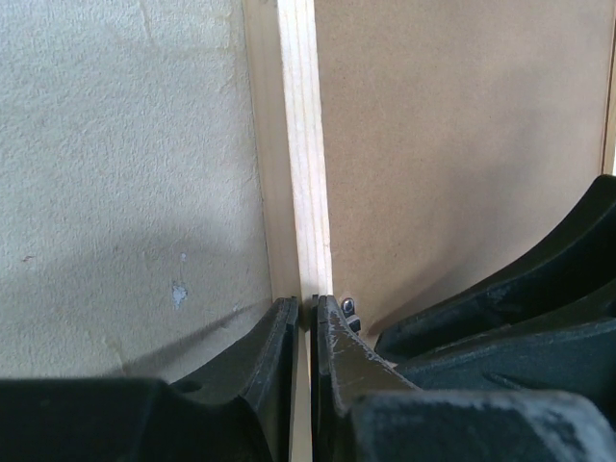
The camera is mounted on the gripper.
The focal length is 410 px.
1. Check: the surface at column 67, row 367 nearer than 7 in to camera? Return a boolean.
true
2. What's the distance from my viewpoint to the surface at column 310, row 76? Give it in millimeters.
137 mm
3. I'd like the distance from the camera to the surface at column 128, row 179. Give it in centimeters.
12.5 cm
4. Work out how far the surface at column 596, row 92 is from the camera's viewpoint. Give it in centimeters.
32.4 cm
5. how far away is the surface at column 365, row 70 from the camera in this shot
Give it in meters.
0.170 m
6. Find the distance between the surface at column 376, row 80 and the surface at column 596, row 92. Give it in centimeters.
25.9 cm
